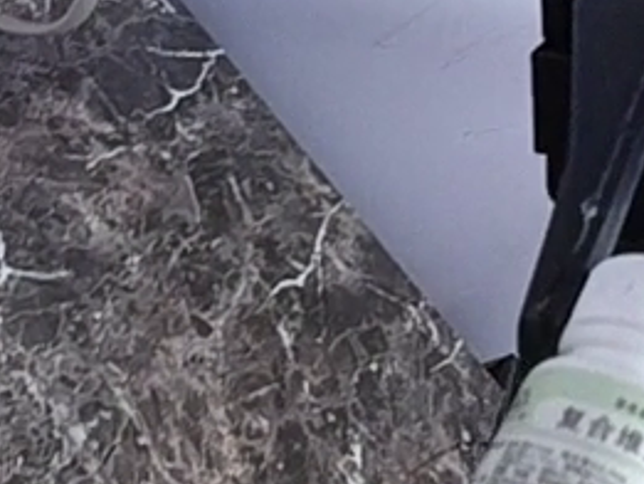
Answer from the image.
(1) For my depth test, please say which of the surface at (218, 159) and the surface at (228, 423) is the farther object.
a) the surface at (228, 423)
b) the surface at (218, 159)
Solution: b) the surface at (218, 159)
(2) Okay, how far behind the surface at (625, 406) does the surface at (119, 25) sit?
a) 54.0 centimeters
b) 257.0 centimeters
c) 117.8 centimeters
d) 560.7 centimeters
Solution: a) 54.0 centimeters
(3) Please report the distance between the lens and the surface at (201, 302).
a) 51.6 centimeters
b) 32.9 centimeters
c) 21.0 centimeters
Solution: a) 51.6 centimeters
